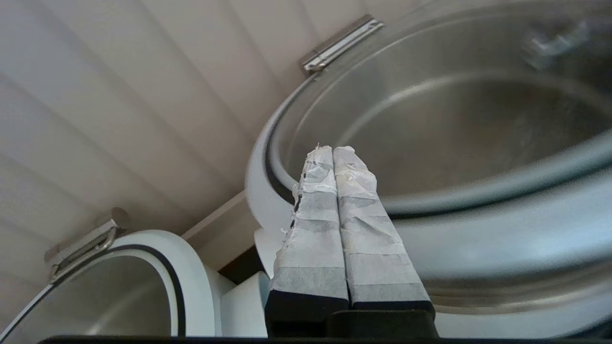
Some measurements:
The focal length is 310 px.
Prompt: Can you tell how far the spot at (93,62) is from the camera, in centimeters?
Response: 31.6 cm

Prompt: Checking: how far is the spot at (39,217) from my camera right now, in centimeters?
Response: 38.3 cm

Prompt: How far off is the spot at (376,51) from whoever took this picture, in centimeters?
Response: 37.4 cm

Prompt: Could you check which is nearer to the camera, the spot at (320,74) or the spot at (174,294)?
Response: the spot at (174,294)

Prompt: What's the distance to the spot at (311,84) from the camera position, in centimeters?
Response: 38.1 cm

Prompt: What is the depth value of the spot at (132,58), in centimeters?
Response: 32.8 cm

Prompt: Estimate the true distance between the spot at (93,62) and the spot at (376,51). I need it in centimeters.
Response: 31.0 cm

